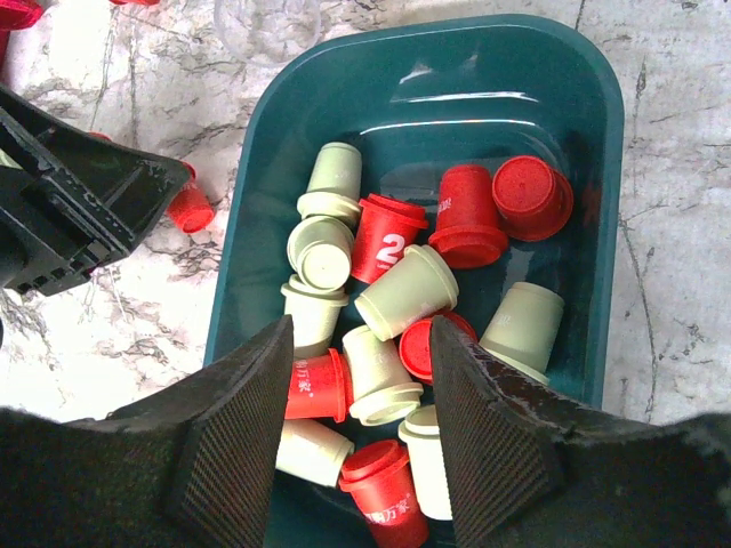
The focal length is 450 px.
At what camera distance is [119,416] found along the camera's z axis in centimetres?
7.4

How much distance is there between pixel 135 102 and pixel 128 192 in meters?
0.164

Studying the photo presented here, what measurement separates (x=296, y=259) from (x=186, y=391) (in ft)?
0.488

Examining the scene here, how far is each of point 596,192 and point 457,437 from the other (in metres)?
0.112

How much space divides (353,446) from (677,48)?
0.251 metres

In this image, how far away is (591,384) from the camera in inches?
5.75

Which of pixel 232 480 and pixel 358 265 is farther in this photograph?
pixel 358 265

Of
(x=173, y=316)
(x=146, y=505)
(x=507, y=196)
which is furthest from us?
(x=173, y=316)

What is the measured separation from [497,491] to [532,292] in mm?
136

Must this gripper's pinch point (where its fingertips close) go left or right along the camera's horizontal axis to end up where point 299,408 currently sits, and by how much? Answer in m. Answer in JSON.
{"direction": "left", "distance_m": 0.027}

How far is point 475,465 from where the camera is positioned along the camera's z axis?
85 millimetres

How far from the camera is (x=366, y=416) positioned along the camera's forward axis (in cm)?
20.7

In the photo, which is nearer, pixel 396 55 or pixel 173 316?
pixel 396 55

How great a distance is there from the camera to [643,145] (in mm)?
210

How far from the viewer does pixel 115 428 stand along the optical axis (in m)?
0.063

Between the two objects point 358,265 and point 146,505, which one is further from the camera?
point 358,265

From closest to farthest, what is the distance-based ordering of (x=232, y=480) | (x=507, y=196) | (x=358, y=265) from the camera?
(x=232, y=480), (x=507, y=196), (x=358, y=265)

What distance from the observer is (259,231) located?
0.228 m

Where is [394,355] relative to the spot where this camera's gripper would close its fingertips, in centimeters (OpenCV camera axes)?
(1.9, 2.0, 6.8)

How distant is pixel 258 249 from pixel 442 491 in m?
0.143

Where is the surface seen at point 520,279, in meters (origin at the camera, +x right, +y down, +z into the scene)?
(0.074, 0.001, 0.219)

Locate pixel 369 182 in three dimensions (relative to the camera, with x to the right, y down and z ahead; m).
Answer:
(0.001, -0.054, 0.258)

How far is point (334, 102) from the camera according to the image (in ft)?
0.786

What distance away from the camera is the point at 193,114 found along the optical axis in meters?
0.330

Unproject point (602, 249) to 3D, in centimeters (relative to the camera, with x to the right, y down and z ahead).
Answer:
(7.9, -0.9, 15.0)

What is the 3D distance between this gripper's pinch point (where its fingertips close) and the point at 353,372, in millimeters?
72

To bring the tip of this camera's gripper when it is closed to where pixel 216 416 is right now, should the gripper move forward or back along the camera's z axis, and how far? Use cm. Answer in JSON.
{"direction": "back", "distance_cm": 7.4}
